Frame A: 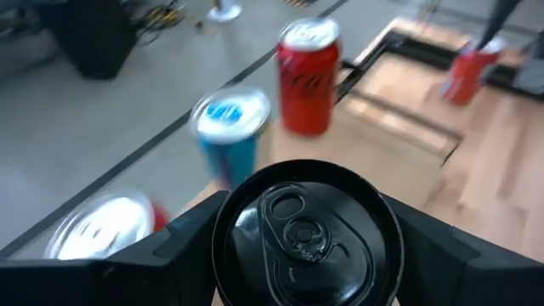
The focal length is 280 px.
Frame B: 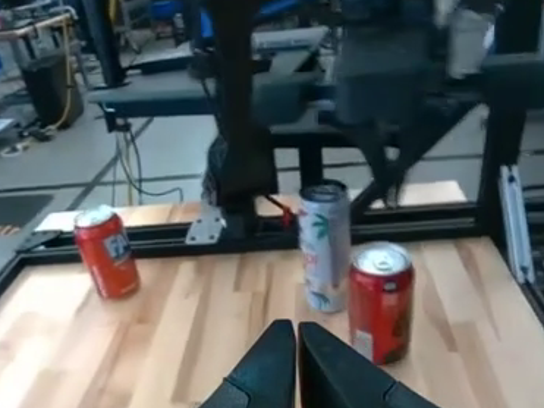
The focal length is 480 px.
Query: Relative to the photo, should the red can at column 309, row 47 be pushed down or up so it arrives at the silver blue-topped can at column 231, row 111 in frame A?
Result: down
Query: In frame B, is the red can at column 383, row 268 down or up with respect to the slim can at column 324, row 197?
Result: down
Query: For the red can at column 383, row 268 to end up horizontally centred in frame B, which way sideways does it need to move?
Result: left
